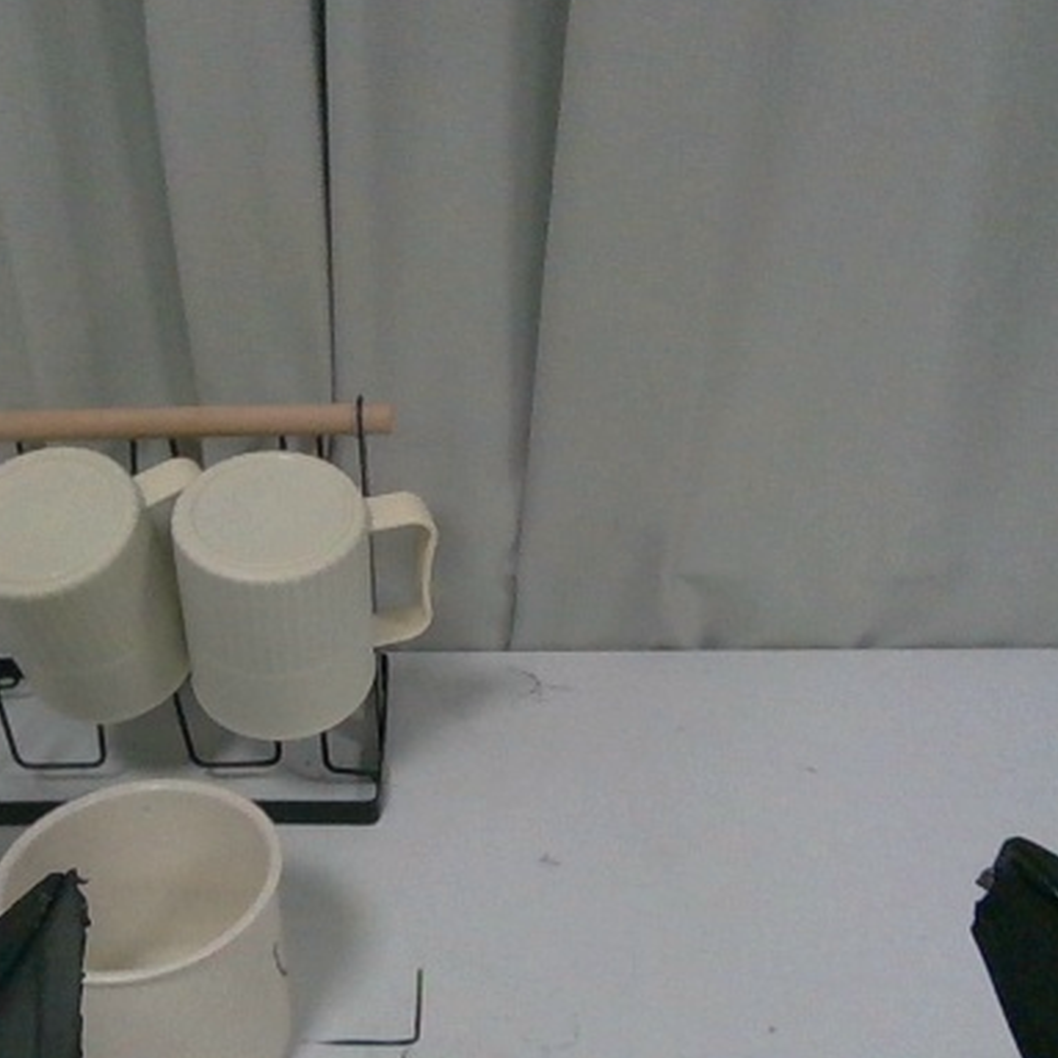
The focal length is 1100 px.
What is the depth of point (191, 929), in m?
0.427
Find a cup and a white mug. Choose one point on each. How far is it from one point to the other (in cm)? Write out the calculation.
Cup: at (186, 998), depth ≈ 33.2 cm
White mug: at (272, 529), depth ≈ 41.7 cm
Difference in the image plane ≈ 15.1 cm
Depth difference = 41.7 − 33.2 = 8.5 cm
Straight-line distance = √(difference in the image plane² + depth difference²) = √(15.1² + 8.5²) = 17.3 cm
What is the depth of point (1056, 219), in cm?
47.7
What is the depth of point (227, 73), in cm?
44.8
